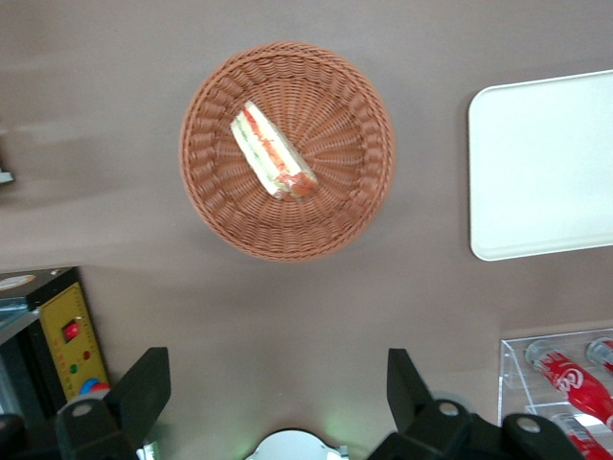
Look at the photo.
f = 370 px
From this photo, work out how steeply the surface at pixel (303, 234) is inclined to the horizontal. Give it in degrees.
50
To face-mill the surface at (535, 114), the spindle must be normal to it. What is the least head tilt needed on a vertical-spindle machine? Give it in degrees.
1
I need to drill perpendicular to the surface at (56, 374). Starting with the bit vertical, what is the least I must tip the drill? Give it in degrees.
80
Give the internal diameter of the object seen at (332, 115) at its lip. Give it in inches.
10.8
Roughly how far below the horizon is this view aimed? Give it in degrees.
75
